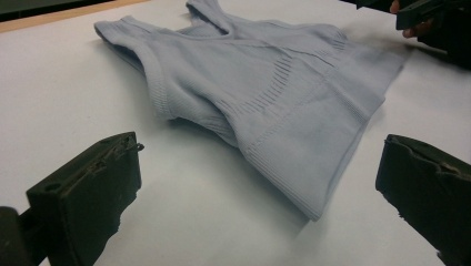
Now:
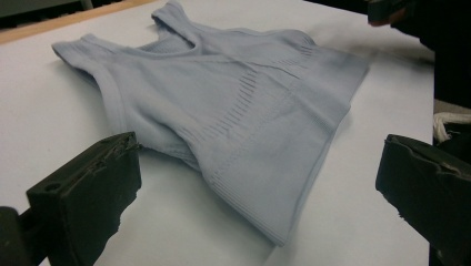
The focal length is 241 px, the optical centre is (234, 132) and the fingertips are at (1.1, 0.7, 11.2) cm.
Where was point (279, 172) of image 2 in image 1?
[313, 152]
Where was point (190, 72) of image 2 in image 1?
[226, 53]
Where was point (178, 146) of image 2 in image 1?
[214, 119]
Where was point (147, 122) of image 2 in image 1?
[186, 93]
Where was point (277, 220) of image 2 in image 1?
[312, 195]
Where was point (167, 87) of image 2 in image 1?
[204, 64]
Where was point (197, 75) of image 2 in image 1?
[232, 57]
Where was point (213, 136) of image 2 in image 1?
[250, 112]
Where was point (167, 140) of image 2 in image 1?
[204, 111]
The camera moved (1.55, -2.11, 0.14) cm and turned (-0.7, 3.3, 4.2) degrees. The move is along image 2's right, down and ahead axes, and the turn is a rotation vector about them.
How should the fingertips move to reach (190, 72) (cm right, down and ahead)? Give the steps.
Match in image 1: (226, 53)
Lens distortion: small
With the camera's turn undone = (226, 53) rotated by (0.7, -3.3, -4.2) degrees = (206, 51)
Shift in y = 51 − 72 = -21 px
Pixels from centre = 51 − 132 = -81 px
Depth = (focal length × move down − pixels from centre × move ahead) ÷ shift = (241 × (-2.11) − (-81) × 0.14) ÷ (-21) = (-508.51 − (-11.34)) ÷ (-21) = -497.17 ÷ (-21) = 23.7 cm
Right of the camera = (x − centre x) × depth ÷ focal length = (190 − 234) × 23.7 ÷ 241 = -4.3 cm
Down from the camera = (y − centre y) × depth ÷ focal length = (72 − 132) × 23.7 ÷ 241 = -5.9 cm
From the fingertips = (right, down, depth) − fingertips = (-4.3, -5.9, 23.7) − (1.1, 0.7, 11.2) = (-5.4, -6.6, 12.5) cm
Between the fingers? no
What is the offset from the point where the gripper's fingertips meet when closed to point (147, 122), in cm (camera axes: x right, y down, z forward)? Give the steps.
Match in image 1: (186, 93)
Lens distortion: small
With the camera's turn undone = (186, 93) rotated by (0.7, -3.3, -4.2) degrees = (168, 94)
Shift in y = 94 − 122 = -28 px
Pixels from centre = 94 − 132 = -38 px
Depth = (focal length × move down − pixels from centre × move ahead) ÷ shift = (241 × (-2.11) − (-38) × 0.14) ÷ (-28) = (-508.51 − (-5.32)) ÷ (-28) = -503.19 ÷ (-28) = 18.0 cm
Right of the camera = (x − centre x) × depth ÷ focal length = (147 − 234) × 18.0 ÷ 241 = -6.5 cm
Down from the camera = (y − centre y) × depth ÷ focal length = (122 − 132) × 18.0 ÷ 241 = -0.7 cm
From the fingertips = (right, down, depth) − fingertips = (-6.5, -0.7, 18.0) − (1.1, 0.7, 11.2) = (-7.6, -1.4, 6.8) cm
Between the fingers? no
